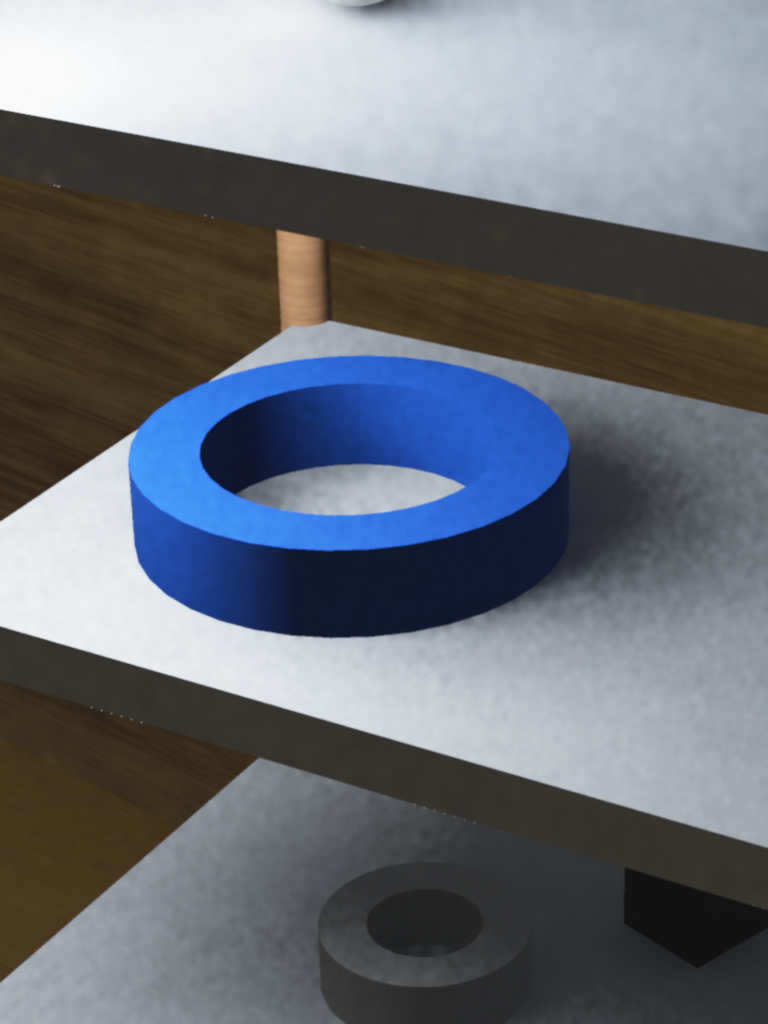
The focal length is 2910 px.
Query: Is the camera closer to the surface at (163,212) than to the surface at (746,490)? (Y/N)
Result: N.
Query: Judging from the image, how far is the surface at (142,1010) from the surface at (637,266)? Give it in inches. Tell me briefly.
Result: Taking depth into account, the surface at (142,1010) and the surface at (637,266) are 12.2 in apart.
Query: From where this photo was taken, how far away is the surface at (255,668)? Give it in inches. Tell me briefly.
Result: Looking through the camera, the surface at (255,668) is about 27.2 in away.
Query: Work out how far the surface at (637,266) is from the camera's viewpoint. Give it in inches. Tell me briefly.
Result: The range from the camera to the surface at (637,266) is 22.6 in.
